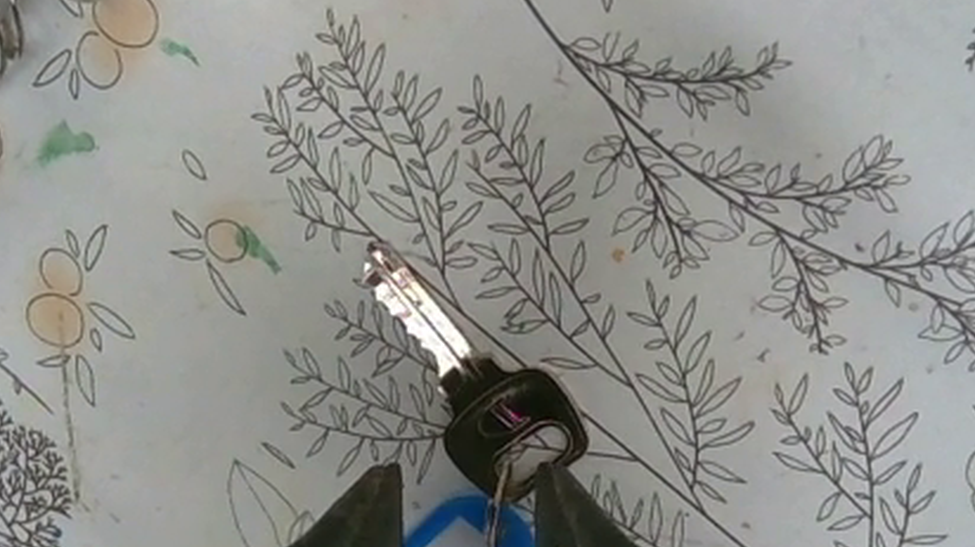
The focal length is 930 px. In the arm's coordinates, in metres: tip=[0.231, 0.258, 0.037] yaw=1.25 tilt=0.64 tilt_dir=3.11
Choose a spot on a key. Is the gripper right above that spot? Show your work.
Key: pixel (517, 425)
Going straight down, the gripper lands at: (489, 446)
Offset right in the picture ~ 0.005 m
Offset up in the picture ~ 0.004 m
Picture right, in the arm's axes = (cos(yaw), sin(yaw)) = (cos(1.25), sin(1.25)) = (0.315, 0.949)
Picture up, in the arm's axes = (-sin(yaw), cos(yaw)) = (-0.949, 0.315)
Move = offset right * picture right + offset up * picture up = 0.005 * (0.315, 0.949) + 0.004 * (-0.949, 0.315) = (-0.002, 0.006) m
Target = tip + move = (0.231, 0.258) + (-0.002, 0.006) = (0.229, 0.264) m
Distance to move = sqrt((-0.002)**2 + 0.006**2) = 0.006 m
Lined up (within 0.02 m)? 0.006 < 0.02, so yes
